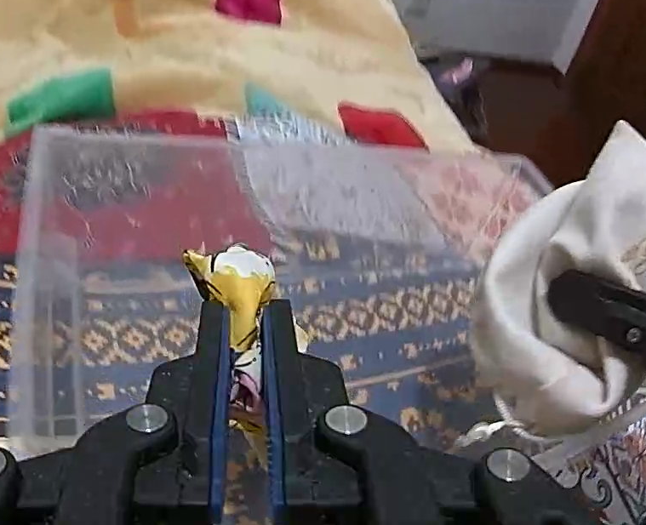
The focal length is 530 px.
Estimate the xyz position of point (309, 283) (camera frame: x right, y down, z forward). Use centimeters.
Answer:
(-0.7, 1.1, 27.6)

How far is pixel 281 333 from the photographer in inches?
4.20

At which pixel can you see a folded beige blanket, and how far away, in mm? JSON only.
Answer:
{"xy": [113, 19], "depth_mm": 477}

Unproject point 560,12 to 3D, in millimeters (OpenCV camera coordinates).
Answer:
(1067, -1020, 1907)

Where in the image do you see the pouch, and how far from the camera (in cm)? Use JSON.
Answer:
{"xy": [516, 328], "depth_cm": 16.9}

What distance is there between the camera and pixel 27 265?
135 mm

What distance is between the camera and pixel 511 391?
0.170m

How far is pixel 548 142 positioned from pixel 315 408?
1.918 metres

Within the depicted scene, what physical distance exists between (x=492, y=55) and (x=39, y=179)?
214.3cm

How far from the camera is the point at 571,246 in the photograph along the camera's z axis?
0.551 ft

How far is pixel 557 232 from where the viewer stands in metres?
0.172

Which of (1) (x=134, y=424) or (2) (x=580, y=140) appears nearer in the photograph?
(1) (x=134, y=424)

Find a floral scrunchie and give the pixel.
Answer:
(237, 279)

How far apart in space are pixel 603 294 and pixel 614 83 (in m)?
2.164

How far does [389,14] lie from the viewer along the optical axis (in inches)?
27.34

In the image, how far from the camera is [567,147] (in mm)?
1782

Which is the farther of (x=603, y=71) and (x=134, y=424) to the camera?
(x=603, y=71)

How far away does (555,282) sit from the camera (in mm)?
172

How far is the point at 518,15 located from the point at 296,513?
2.201 metres

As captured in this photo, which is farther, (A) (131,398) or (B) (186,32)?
(B) (186,32)
